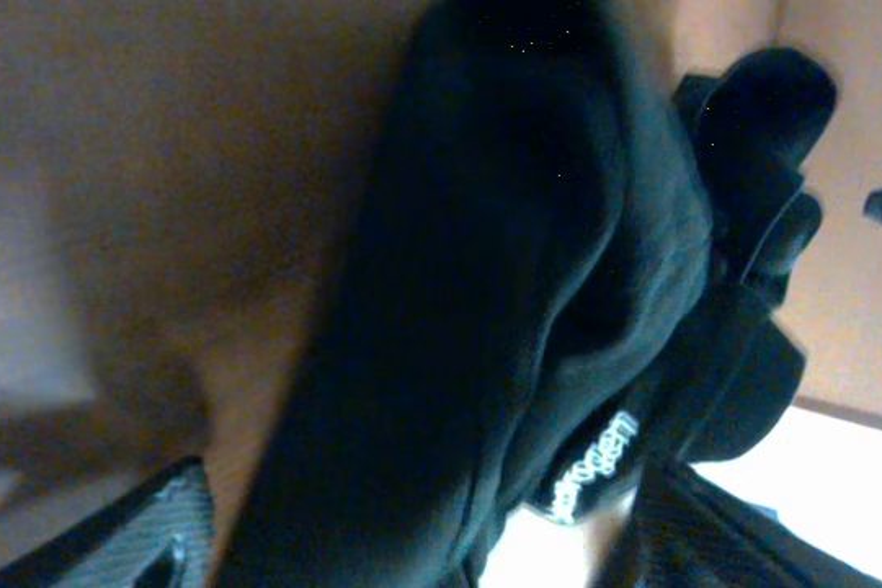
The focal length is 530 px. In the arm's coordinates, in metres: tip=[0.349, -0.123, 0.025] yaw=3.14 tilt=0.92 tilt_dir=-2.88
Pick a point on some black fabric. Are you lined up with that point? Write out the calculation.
Black fabric: pixel (521, 283)
Going straight down, the gripper lands at: (277, 413)
Error right in the picture ~ 0.049 m
Error up in the picture ~ 0.027 m
Picture right, in the arm's axes = (cos(yaw), sin(yaw)) = (cos(3.14), sin(3.14)) = (-1.000, 0.002)
Picture up, in the arm's axes = (-sin(yaw), cos(yaw)) = (-0.002, -1.000)
Move = error right * picture right + error up * picture up = 0.049 * (-1.000, 0.002) + 0.027 * (-0.002, -1.000) = (-0.049, -0.027) m
New position = tip + move = (0.349, -0.123) + (-0.049, -0.027) = (0.300, -0.150) m
Length of the move = sqrt((-0.049)**2 + (-0.027)**2) = 0.056 m
Lined up (within 0.02 m)? 0.056 >= 0.02, so no
